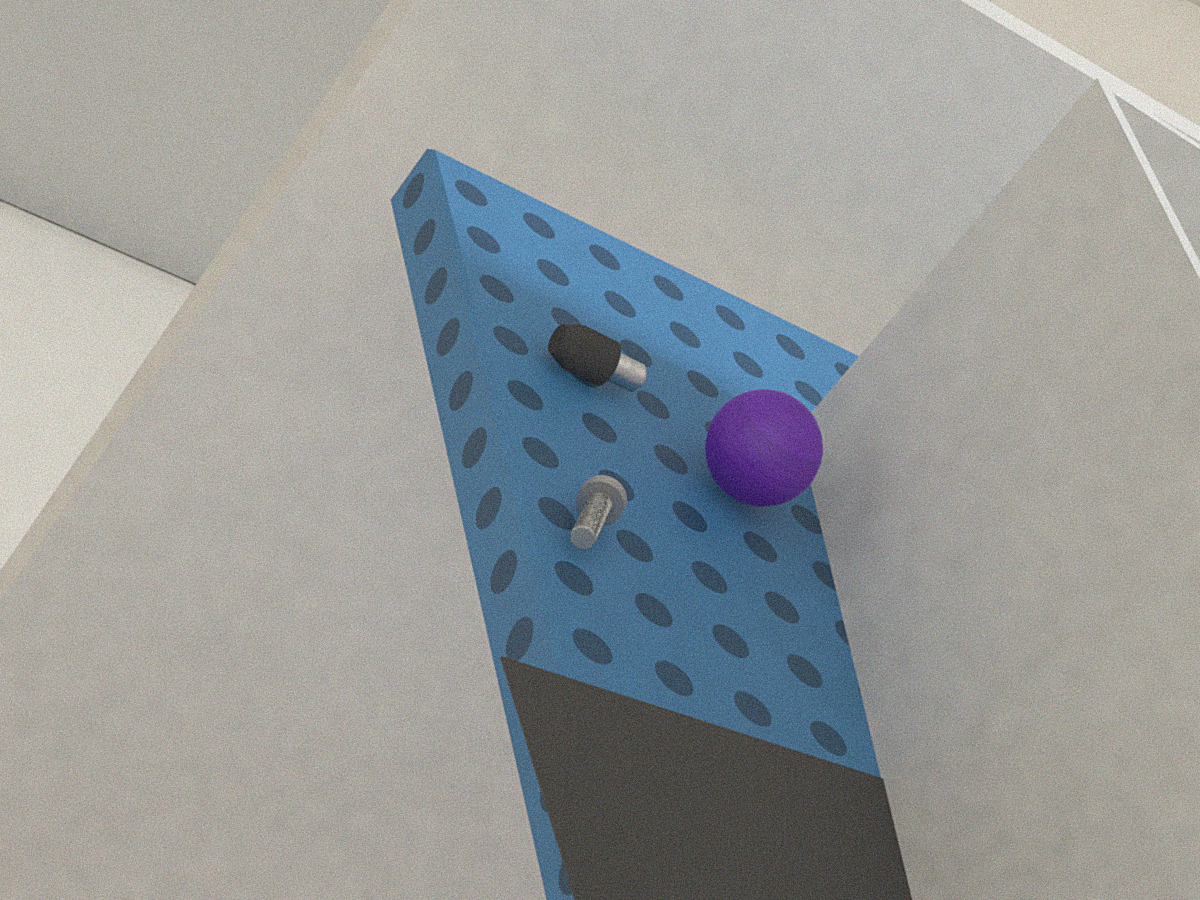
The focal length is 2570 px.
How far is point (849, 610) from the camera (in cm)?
85.6
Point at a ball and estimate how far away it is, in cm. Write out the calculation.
Pixel: (764, 447)
Edge pixels: (705, 448), (822, 448)
Size in the image = 822 - 705 = 117 px
True size ≈ 3.9 cm
Depth = focal length * true size / size in the image = 2570 * 3.9 / 117 = 85.7 cm
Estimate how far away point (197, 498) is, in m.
1.108
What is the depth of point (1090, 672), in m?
0.724
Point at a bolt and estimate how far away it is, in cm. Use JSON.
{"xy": [597, 509], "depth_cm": 78.6}
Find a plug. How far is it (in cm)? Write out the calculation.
Pixel: (595, 357)
Edge pixels: (551, 335), (643, 381)
Size in the image = sqrt((643 - 551)^2 + (381 - 335)^2) = 103 px
True size ≈ 3.6 cm
Depth = focal length * true size / size in the image = 2570 * 3.6 / 103 = 89.8 cm
